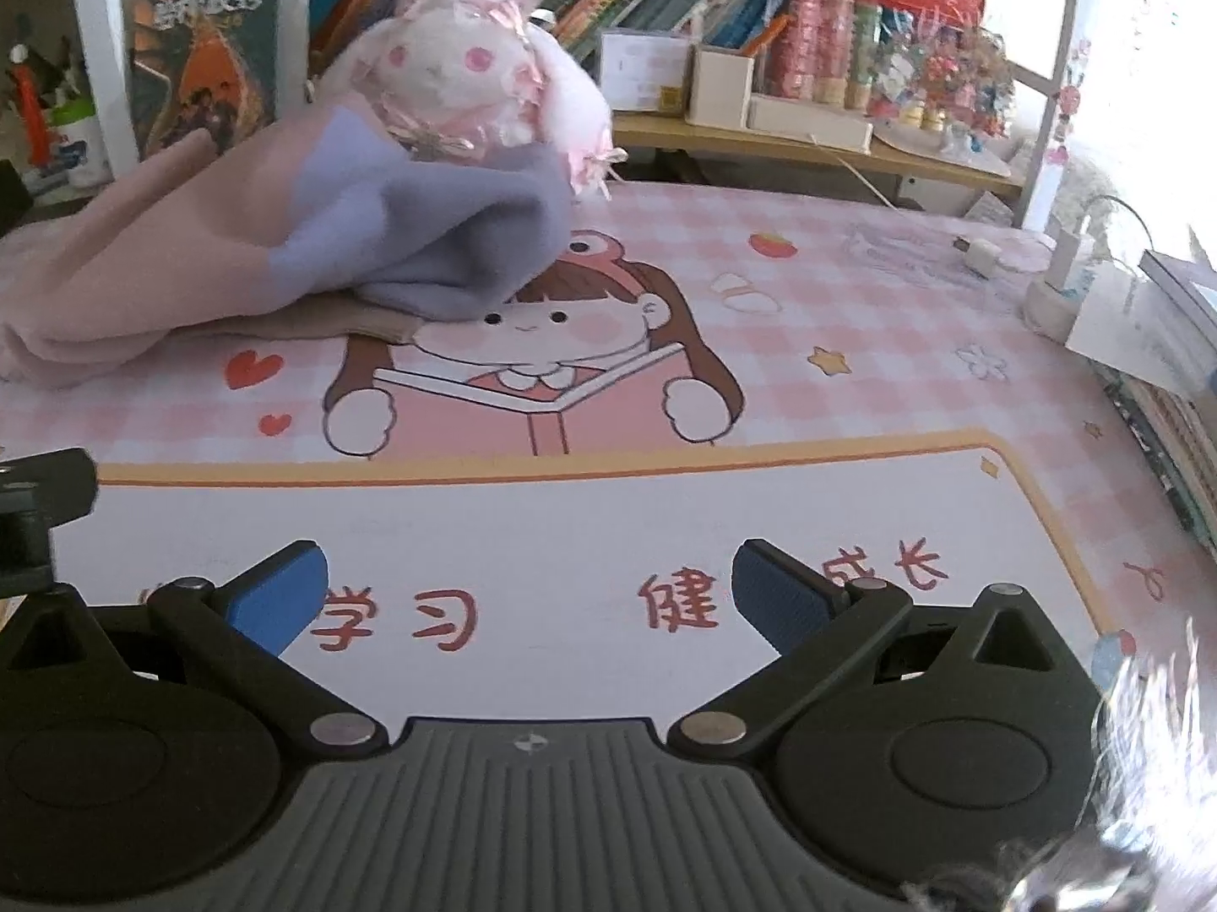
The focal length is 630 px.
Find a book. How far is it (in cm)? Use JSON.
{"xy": [615, 409], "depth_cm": 29.7}
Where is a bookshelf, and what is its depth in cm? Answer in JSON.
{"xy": [653, 132], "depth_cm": 50.5}
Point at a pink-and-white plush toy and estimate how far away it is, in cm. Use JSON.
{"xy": [460, 74], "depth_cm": 39.5}
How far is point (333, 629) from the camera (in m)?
0.208
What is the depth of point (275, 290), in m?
0.290
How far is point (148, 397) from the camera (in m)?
0.302
